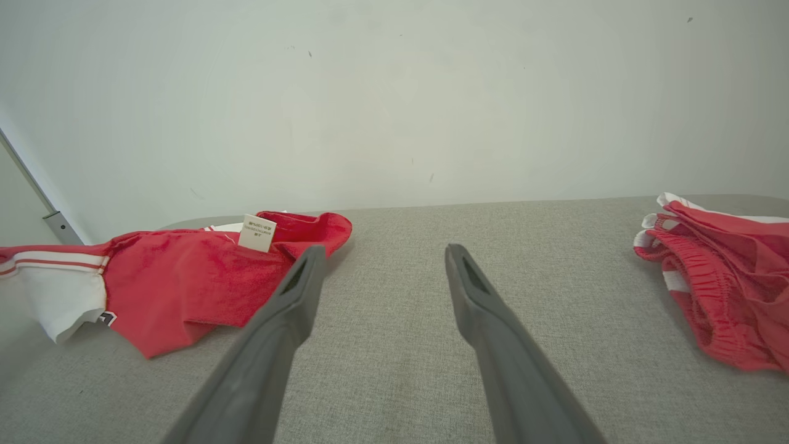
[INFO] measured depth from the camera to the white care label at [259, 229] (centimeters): 26.7
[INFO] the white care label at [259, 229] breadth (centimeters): 2.7
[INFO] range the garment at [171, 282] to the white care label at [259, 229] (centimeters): 10.5
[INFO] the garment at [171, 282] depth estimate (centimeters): 28.1
